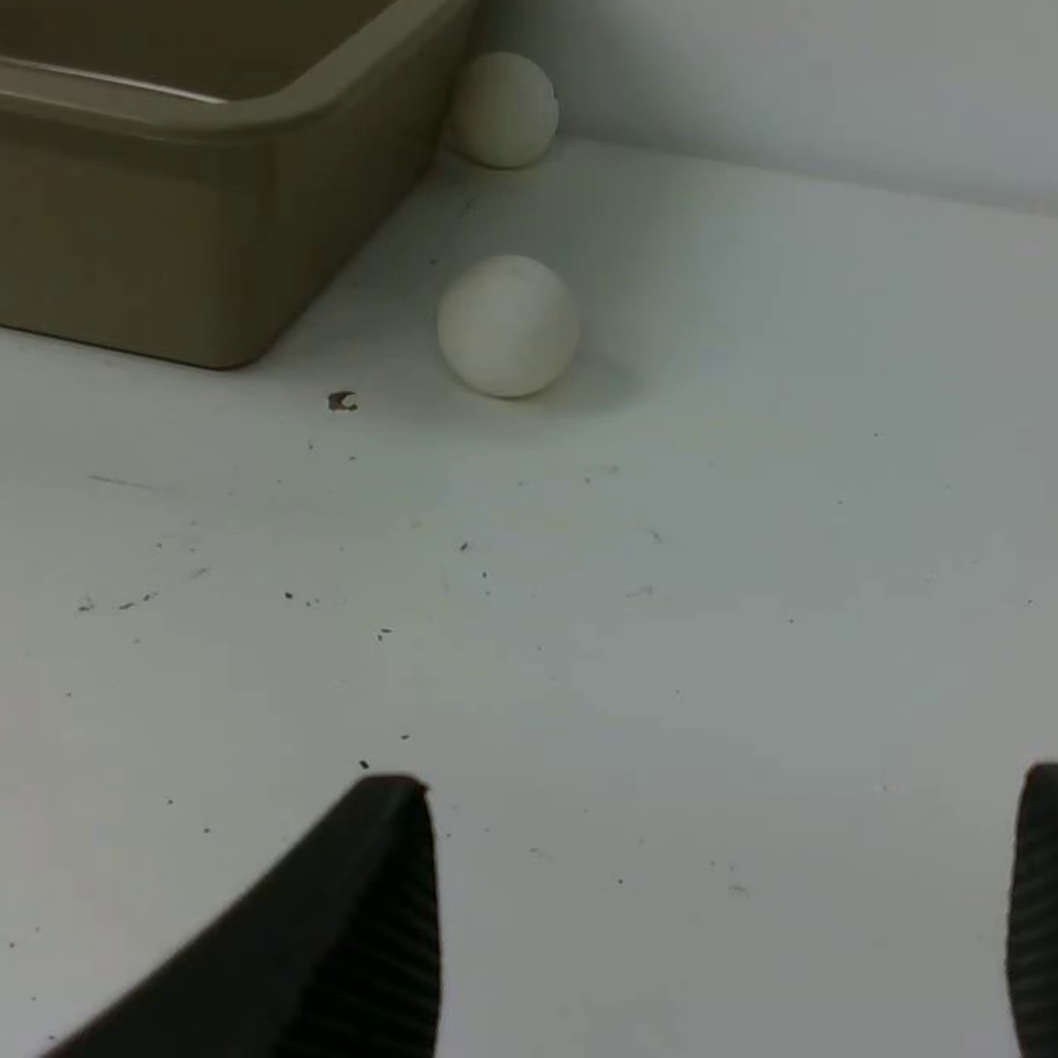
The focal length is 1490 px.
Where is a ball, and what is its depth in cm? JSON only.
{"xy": [506, 312], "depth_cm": 41.0}
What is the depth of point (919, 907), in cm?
30.1
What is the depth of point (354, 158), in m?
0.433
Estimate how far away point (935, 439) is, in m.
0.440
